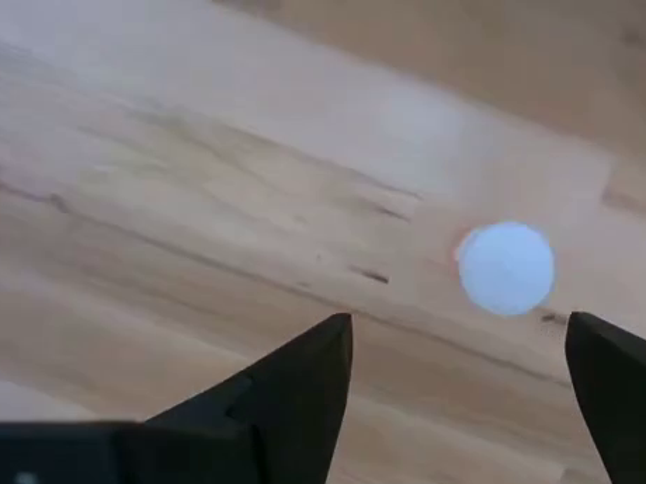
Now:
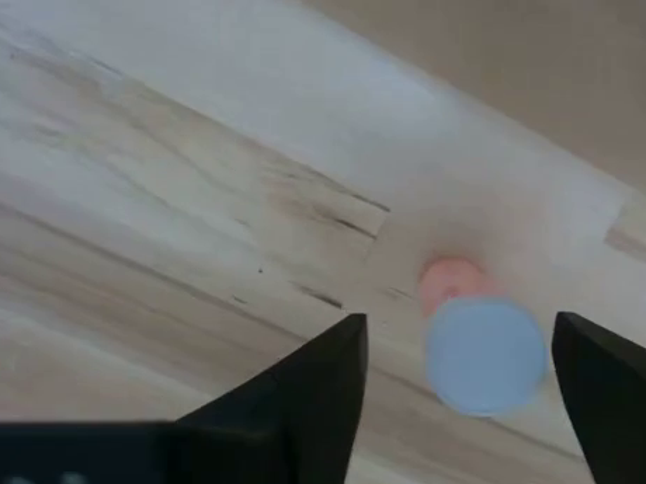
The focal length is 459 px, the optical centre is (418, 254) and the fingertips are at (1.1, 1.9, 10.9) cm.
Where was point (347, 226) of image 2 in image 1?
[388, 214]
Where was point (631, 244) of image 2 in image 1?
[622, 201]
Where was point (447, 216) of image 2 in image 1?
[468, 197]
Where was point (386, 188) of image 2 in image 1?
[417, 181]
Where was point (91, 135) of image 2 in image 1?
[187, 167]
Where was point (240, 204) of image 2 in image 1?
[302, 207]
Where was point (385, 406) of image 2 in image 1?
[436, 365]
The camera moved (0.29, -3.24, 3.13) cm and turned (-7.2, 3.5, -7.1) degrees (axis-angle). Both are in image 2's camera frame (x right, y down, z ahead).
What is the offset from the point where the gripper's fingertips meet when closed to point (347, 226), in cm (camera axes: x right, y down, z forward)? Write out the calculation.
Match in image 1: (388, 214)
Lens distortion: small
Without the rotation = (388, 214) rotated by (7.2, -3.5, 7.1) degrees = (368, 149)
Shift in y = 149 − 226 = -77 px
Pixels from centre = 149 − 254 = -105 px
Depth = (focal length × move down − pixels from centre × move ahead) / shift = (459 × (-3.24) − (-105) × 3.13) / (-77) = (-1487.16 − (-328.65)) / (-77) = -1158.51 / (-77) = 15.0 cm
Right of the camera = (x − centre x) × depth / focal length = (347 − 418) × 15.0 / 459 = -2.3 cm
Down from the camera = (y − centre y) × depth / focal length = (226 − 254) × 15.0 / 459 = -0.9 cm
From the fingertips = (right, down, depth) − fingertips = (-2.3, -0.9, 15.0) − (1.1, 1.9, 10.9) = (-3.4, -2.8, 4.1) cm
Between the fingers? no
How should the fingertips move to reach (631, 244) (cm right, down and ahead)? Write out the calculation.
Match in image 1: (622, 201)
Lens distortion: small
Without the rotation = (622, 201) rotated by (7.2, -3.5, 7.1) degrees = (601, 168)
Shift in y = 168 − 244 = -76 px
Pixels from centre = 168 − 254 = -86 px
Depth = (focal length × move down − pixels from centre × move ahead) / shift = (459 × (-3.24) − (-86) × 3.13) / (-76) = (-1487.16 − (-269.18)) / (-76) = -1217.98 / (-76) = 16.0 cm
Right of the camera = (x − centre x) × depth / focal length = (631 − 418) × 16.0 / 459 = 7.4 cm
Down from the camera = (y − centre y) × depth / focal length = (244 − 254) × 16.0 / 459 = -0.3 cm
From the fingertips = (right, down, depth) − fingertips = (7.4, -0.3, 16.0) − (1.1, 1.9, 10.9) = (6.3, -2.2, 5.1) cm
Between the fingers? no
